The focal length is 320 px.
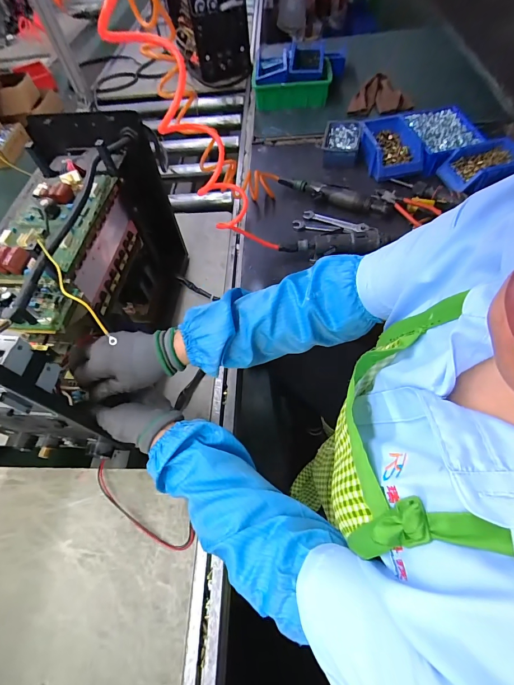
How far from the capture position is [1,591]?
441mm

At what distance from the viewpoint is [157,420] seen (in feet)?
1.385

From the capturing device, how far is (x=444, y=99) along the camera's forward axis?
1172mm

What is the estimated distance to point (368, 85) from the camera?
993 mm

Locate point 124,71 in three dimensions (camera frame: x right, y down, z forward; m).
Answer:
(-0.546, -1.113, 1.313)

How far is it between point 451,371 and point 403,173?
2.419ft

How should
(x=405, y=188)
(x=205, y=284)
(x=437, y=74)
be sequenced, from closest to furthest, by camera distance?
(x=205, y=284)
(x=405, y=188)
(x=437, y=74)

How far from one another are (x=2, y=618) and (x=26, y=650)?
0.054 m

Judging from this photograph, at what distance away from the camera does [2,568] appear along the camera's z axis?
455 millimetres

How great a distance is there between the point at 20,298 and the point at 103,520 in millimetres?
344

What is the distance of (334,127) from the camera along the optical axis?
874mm

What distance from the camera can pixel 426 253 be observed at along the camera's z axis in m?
0.300

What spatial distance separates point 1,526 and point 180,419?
1.103ft

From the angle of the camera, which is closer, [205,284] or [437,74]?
[205,284]

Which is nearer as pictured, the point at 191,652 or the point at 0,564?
the point at 191,652

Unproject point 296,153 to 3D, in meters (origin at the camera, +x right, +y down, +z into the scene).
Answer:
(0.116, -0.556, 0.940)

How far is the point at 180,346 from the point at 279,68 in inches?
41.09

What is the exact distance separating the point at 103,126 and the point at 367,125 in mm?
637

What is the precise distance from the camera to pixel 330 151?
844mm

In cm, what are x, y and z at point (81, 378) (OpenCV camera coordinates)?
(-22.8, 4.7, 41.5)

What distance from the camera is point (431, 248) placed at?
297 millimetres

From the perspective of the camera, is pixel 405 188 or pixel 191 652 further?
pixel 405 188

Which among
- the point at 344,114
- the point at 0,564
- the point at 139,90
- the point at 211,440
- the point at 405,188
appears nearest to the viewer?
the point at 211,440
